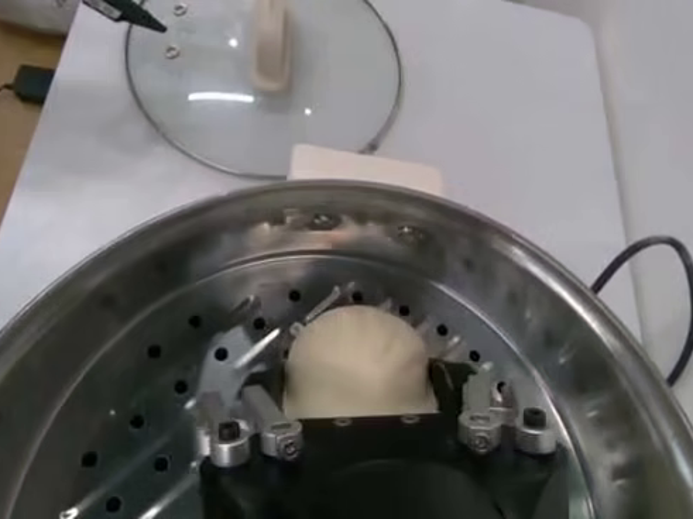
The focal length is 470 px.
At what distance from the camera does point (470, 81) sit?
523 millimetres

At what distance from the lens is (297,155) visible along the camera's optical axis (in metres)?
0.225

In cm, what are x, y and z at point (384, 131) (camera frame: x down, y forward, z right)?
(-12.7, 46.6, 3.7)

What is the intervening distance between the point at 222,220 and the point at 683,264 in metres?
0.439

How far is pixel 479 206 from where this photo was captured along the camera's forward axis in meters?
0.473

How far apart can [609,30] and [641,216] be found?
0.259 m

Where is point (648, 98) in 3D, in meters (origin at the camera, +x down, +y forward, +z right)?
(-0.177, 0.516, 0.330)

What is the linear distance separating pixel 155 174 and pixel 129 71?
0.114m

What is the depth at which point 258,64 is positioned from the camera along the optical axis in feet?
1.420

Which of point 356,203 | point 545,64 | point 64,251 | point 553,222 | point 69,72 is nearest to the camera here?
point 356,203

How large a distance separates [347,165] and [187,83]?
289 millimetres

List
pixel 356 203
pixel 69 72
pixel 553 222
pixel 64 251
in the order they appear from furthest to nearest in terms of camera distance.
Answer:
pixel 553 222 > pixel 69 72 > pixel 64 251 > pixel 356 203

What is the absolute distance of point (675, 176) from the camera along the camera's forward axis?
469 millimetres

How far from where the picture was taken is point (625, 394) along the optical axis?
7.87 inches

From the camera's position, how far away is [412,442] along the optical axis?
5.96 inches

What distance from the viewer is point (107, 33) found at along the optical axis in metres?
0.451

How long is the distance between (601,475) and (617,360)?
0.190 ft

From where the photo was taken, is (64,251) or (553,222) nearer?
(64,251)

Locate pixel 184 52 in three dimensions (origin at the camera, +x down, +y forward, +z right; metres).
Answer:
(-0.202, 0.452, -0.159)

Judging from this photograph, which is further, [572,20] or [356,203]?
[572,20]

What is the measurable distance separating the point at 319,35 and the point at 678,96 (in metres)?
0.371

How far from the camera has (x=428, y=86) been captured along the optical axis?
50.6 cm

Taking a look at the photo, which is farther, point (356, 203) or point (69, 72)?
point (69, 72)
